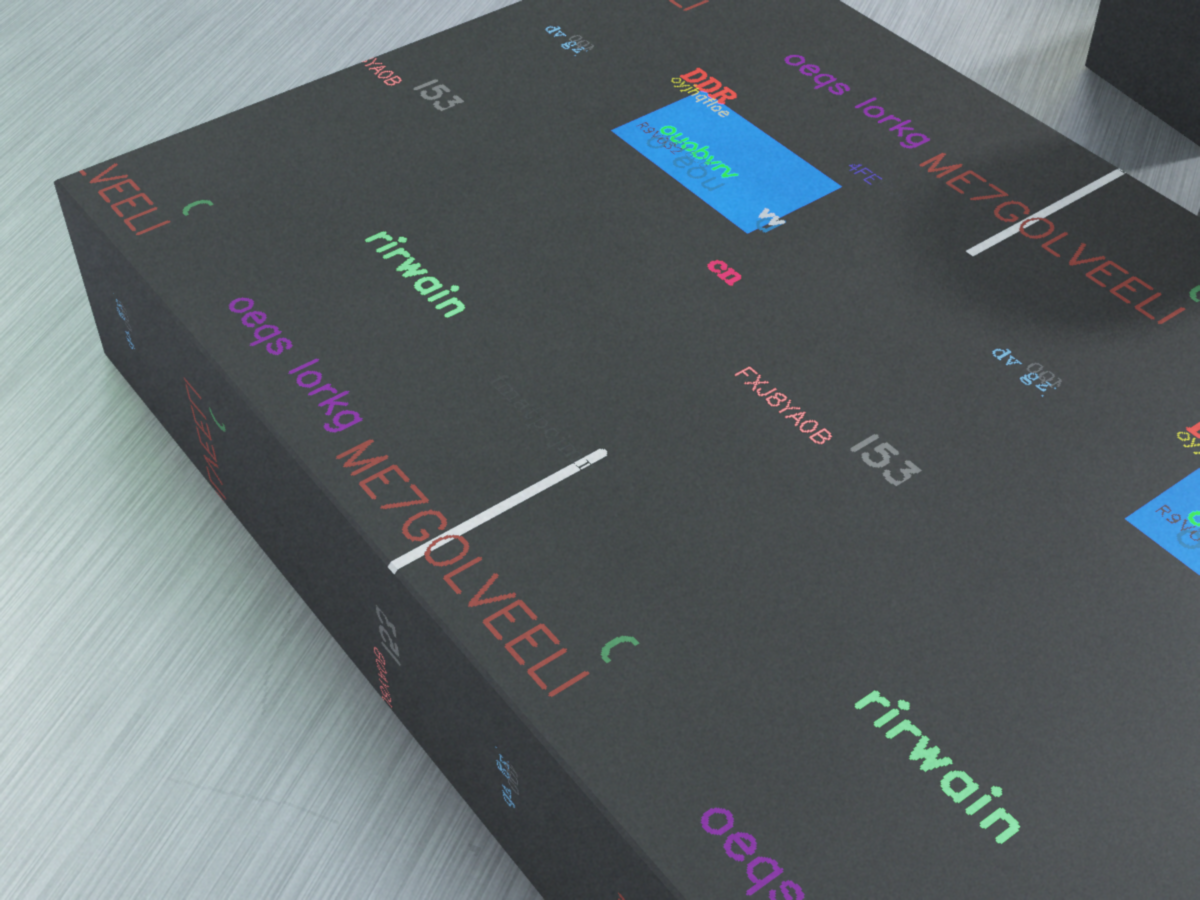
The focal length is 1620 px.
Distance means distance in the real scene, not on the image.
The segment joining the spot at x=754, y=865 and the spot at x=990, y=75 has a length of 32 cm.
Looking through the camera, the spot at x=990, y=75 is about 49 cm away.
The estimated depth of the spot at x=605, y=722 from the camera is 26 cm.
Measured from the camera, the spot at x=1185, y=80 is 46 cm away.
The depth of the spot at x=754, y=865 is 25 cm.
In the comparison between the spot at x=391, y=154 and the spot at x=370, y=598, the closer to the camera is the spot at x=370, y=598.
The estimated depth of the spot at x=233, y=608 from the camera is 35 cm.
In the real scene, the spot at x=1185, y=80 and the spot at x=391, y=154 are separated by 24 cm, point to point.
